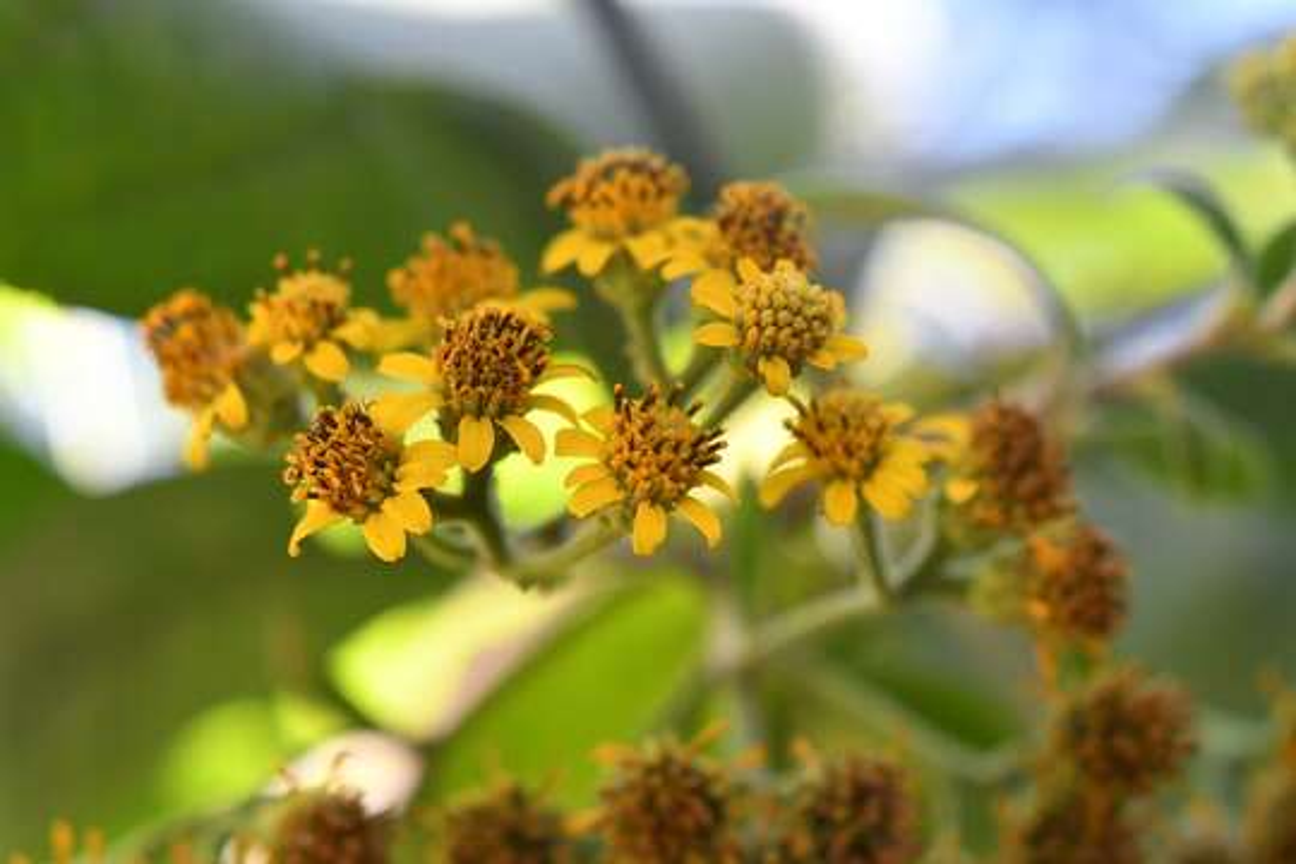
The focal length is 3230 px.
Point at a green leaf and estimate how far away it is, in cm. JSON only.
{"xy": [582, 692], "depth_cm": 28.3}
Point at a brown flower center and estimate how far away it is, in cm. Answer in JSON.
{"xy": [620, 193], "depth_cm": 21.6}
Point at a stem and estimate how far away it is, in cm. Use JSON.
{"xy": [565, 555], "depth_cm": 20.7}
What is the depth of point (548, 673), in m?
0.285
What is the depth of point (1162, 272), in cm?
35.4
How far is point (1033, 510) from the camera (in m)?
0.222
